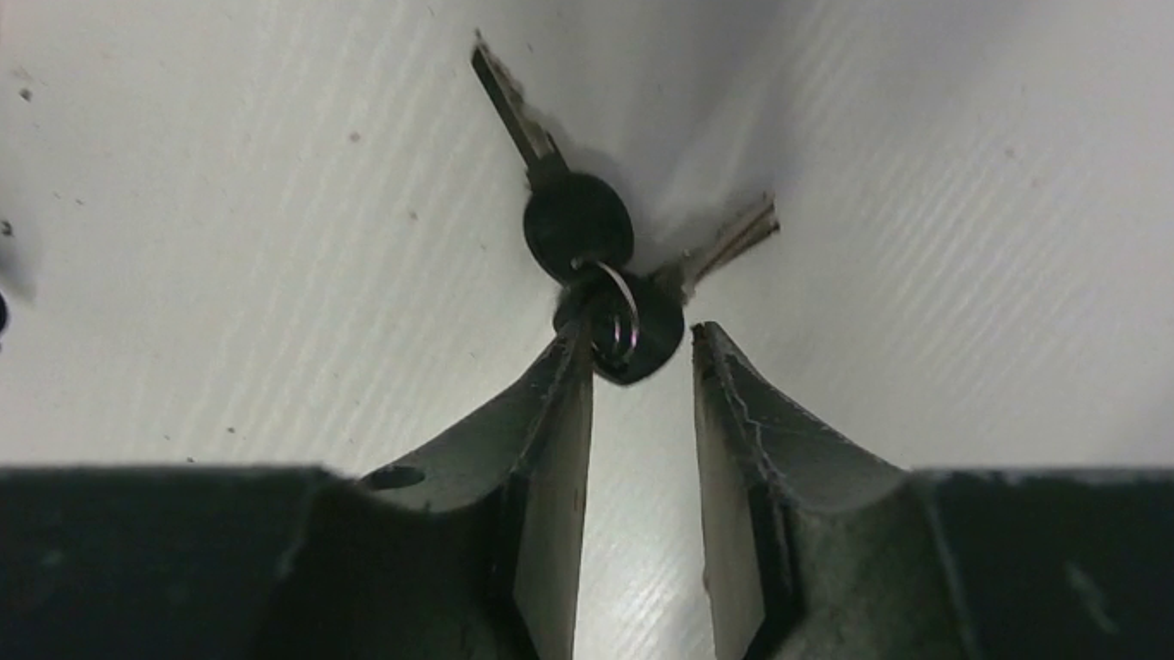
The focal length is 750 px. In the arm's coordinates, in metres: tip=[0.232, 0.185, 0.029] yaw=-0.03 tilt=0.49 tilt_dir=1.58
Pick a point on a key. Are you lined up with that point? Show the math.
Key: at (574, 215)
Where the gripper would land: (643, 301)
Offset right in the picture ≈ -0.015 m
Offset up in the picture ≈ 0.020 m
Picture right, in the arm's axes = (cos(yaw), sin(yaw)) = (cos(-0.03), sin(-0.03)) = (1.000, -0.030)
Picture up, in the arm's axes = (-sin(yaw), cos(yaw)) = (0.030, 1.000)
Move = offset right × picture right + offset up × picture up = -0.015 × (1.000, -0.030) + 0.020 × (0.030, 1.000) = (-0.014, 0.020) m
Goal = tip + move = (0.232, 0.185) + (-0.014, 0.020) = (0.218, 0.205) m
Distance to move = √((-0.014)² + 0.020²) = 0.024 m
Lined up (within 0.02 m)? 0.024 ≥ 0.02, so no
